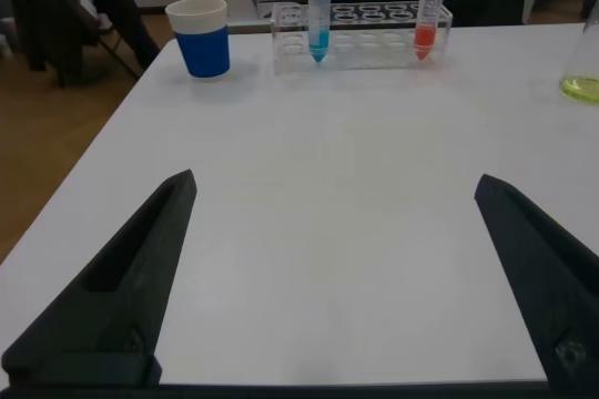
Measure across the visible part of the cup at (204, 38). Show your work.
Actual size ≈ 6.3 cm
Opposite edges: (178, 40), (228, 37)
Apparent size = √((228 - 178)² + (40 - 37)²) = 50 px
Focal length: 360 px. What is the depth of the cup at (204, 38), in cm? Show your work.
Distance from the camera = focal length × actual size / apparent size = 360 × 6.3 / 50 = 45.4 cm
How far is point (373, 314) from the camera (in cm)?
24.2
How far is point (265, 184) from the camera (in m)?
0.34
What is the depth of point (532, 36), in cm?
58.6
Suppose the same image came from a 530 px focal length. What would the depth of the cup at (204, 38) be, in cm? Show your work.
Distance from the camera = focal length × actual size / apparent size = 530 × 6.3 / 50 = 66.8 cm
